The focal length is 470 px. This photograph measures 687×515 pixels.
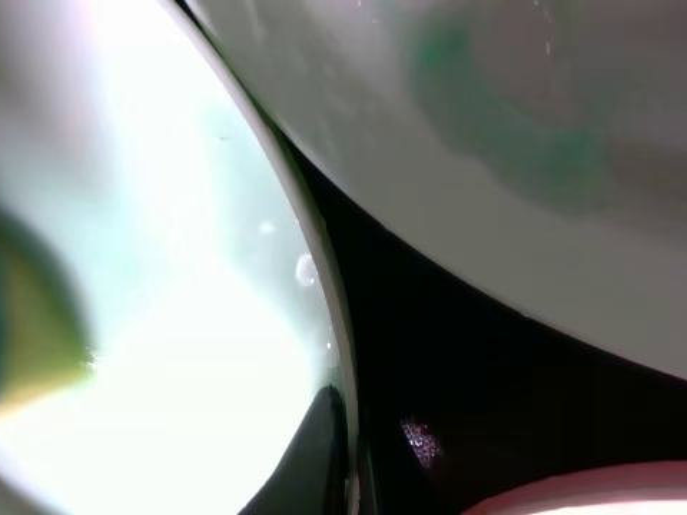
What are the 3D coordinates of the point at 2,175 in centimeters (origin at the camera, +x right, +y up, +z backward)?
(-8.5, 2.1, -11.5)

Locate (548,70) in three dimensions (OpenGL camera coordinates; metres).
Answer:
(0.029, 0.027, -0.066)

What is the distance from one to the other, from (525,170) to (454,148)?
0.012 meters

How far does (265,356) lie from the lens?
0.333 ft

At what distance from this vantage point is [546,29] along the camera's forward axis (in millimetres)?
64

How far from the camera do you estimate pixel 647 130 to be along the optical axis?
6.4 centimetres

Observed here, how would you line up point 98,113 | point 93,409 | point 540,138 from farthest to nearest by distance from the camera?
point 93,409 > point 98,113 > point 540,138

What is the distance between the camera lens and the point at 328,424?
7.6 centimetres

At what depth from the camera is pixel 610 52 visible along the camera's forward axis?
2.45 inches

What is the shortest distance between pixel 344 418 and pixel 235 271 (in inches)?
1.50

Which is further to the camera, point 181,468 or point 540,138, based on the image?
point 181,468

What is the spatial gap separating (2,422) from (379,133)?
154mm

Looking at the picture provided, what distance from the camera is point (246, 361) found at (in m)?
0.104

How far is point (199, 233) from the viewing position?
0.099 m

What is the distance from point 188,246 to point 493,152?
2.58 inches

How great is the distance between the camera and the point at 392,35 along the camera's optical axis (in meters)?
0.072

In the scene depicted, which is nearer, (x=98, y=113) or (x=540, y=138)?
(x=540, y=138)
